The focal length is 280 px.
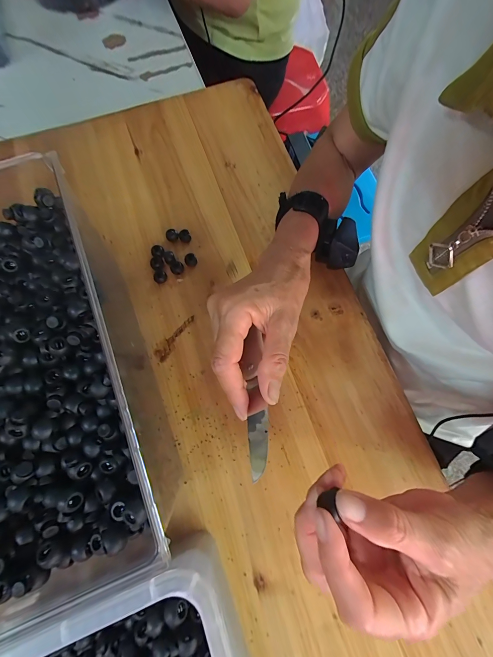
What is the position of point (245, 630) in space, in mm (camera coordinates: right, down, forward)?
(-1, 269, 251)

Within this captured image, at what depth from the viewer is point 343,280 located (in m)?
0.343

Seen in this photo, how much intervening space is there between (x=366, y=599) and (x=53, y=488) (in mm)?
195

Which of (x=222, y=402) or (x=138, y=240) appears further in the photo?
(x=138, y=240)

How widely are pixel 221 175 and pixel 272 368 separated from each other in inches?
12.16

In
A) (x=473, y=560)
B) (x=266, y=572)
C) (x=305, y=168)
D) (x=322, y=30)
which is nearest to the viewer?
(x=473, y=560)

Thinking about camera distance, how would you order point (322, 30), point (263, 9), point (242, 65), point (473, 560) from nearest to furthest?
point (473, 560) < point (263, 9) < point (242, 65) < point (322, 30)

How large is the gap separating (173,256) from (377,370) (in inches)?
10.80

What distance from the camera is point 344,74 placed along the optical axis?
157.2cm

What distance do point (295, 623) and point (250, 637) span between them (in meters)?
0.041

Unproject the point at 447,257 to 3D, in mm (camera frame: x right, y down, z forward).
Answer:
(153, -54, 214)

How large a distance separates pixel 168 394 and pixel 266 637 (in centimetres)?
23.4

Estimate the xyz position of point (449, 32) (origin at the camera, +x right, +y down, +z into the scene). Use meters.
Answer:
(0.132, -0.193, 0.183)

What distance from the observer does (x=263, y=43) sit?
2.065 ft

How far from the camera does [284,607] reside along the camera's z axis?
0.254m

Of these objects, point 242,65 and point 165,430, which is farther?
point 242,65

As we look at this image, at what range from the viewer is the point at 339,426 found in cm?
29.7

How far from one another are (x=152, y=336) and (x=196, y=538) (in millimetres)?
210

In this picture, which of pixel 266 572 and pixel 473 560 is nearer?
pixel 473 560

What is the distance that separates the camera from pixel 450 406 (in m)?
0.352

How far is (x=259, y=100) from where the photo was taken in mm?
430

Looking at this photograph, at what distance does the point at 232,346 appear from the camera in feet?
0.658

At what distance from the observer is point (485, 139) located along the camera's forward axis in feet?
0.562
